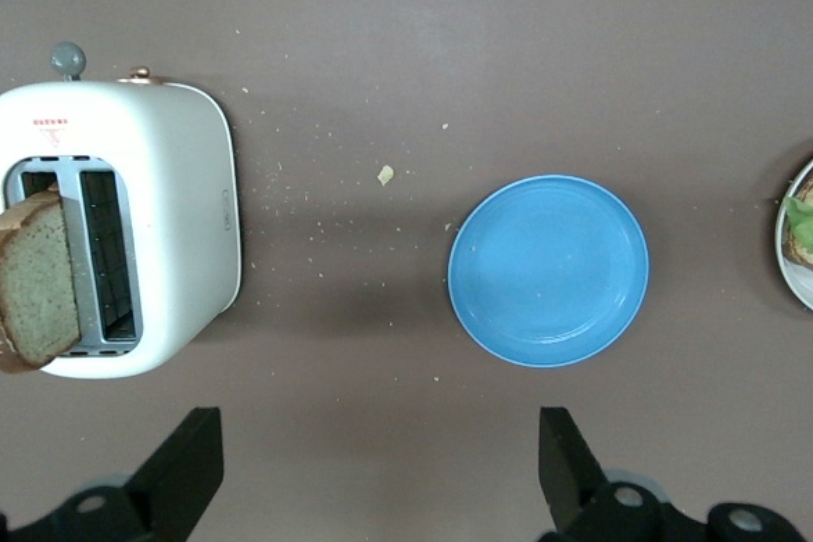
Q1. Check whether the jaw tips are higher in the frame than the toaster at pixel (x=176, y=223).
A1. No.

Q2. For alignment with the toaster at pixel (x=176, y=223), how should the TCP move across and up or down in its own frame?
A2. 17.0 cm left, then 3.5 cm up.

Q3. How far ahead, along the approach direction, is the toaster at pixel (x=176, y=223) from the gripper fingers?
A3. Roughly 24.0 cm.

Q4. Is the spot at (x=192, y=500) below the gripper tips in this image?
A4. Yes.

